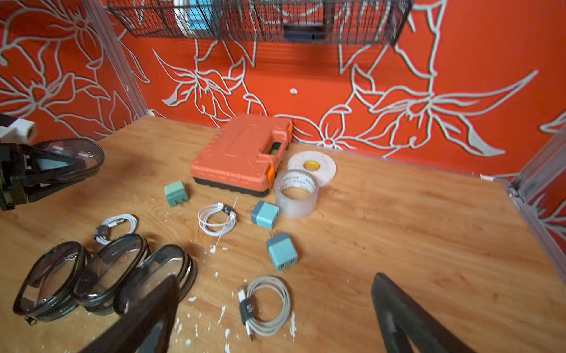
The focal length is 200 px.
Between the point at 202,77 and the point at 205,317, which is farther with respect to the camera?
the point at 202,77

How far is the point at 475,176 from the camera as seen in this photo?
0.495 m

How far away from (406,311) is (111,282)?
1.366ft

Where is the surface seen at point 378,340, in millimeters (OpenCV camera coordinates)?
(136, 210, 264)

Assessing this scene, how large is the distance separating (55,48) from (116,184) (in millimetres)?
419

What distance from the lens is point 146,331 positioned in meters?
0.073

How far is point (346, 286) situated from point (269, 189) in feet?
0.757

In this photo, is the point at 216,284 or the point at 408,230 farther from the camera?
the point at 408,230

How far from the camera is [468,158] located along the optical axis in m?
0.517

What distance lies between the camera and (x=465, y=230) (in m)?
0.379

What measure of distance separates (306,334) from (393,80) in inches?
20.71

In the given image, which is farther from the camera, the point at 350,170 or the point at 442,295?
the point at 350,170

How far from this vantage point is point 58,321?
28.7 centimetres

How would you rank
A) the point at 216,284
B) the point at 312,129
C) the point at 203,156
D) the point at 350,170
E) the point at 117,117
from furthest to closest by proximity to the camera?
the point at 117,117 → the point at 312,129 → the point at 350,170 → the point at 203,156 → the point at 216,284

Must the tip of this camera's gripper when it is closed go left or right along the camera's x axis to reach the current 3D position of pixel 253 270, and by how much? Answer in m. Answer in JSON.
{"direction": "left", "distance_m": 0.039}

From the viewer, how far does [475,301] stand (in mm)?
294

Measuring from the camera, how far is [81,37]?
0.600m

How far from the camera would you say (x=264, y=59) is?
1.784ft

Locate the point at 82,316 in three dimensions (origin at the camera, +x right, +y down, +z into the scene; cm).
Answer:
(-28.5, 19.8, 29.0)

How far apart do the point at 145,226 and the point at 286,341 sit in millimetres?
331

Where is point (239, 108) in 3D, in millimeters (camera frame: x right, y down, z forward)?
(-124, -198, 657)

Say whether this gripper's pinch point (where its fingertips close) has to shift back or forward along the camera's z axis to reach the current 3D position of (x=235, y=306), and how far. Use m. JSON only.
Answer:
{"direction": "forward", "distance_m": 0.202}

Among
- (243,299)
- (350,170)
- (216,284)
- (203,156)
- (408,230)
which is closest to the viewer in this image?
(243,299)

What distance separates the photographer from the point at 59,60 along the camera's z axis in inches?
22.21

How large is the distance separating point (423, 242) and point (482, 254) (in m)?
0.092

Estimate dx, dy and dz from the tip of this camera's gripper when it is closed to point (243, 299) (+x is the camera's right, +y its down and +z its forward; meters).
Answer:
(-0.049, 0.121, 0.191)

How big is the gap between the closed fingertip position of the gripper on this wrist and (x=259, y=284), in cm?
25.4
